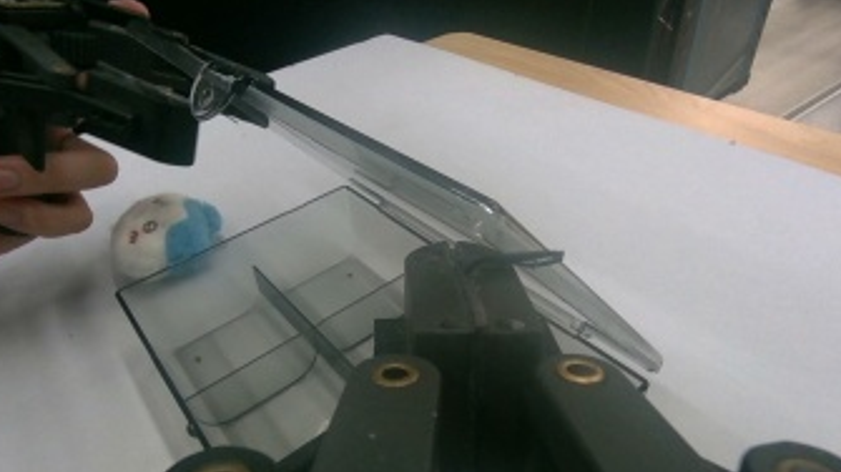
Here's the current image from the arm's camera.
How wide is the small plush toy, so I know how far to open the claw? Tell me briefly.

Width-wise, the small plush toy comes in at 2.5 in.

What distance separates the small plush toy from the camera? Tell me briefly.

Seen from the camera, the small plush toy lies at a depth of 11.7 in.

